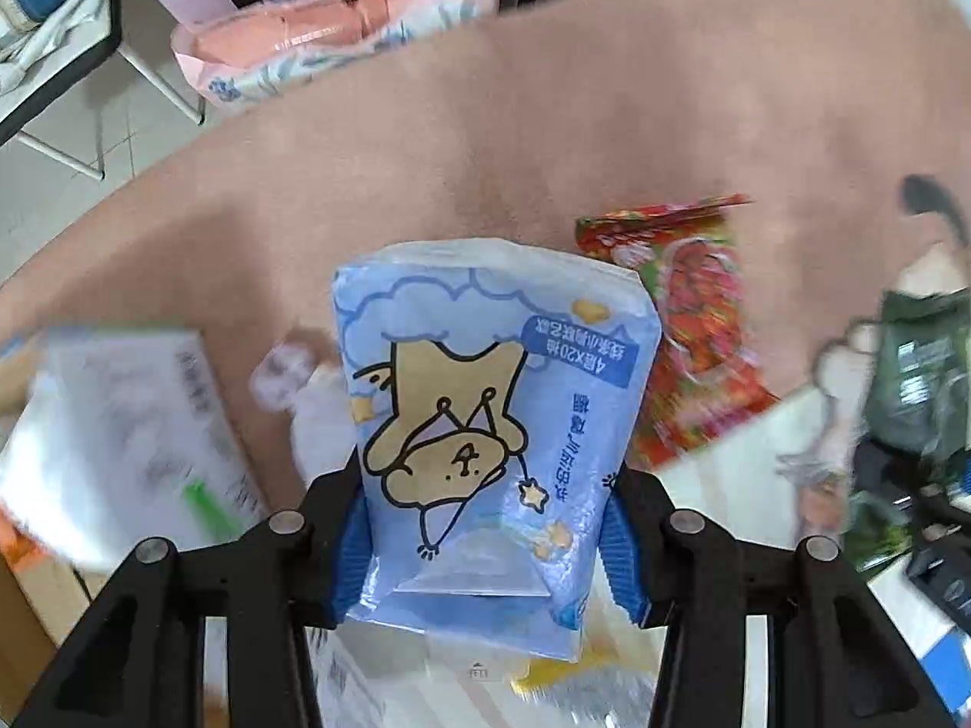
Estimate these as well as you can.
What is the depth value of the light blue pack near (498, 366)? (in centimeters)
About 9.0 cm.
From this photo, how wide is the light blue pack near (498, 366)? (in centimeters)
About 5.4 cm.
